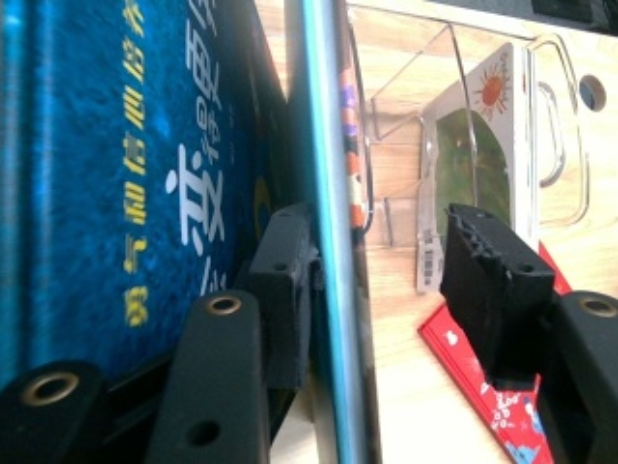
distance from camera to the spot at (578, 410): 6.8 centimeters
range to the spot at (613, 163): 50.1 centimeters
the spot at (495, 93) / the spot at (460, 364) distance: 23.9 centimeters
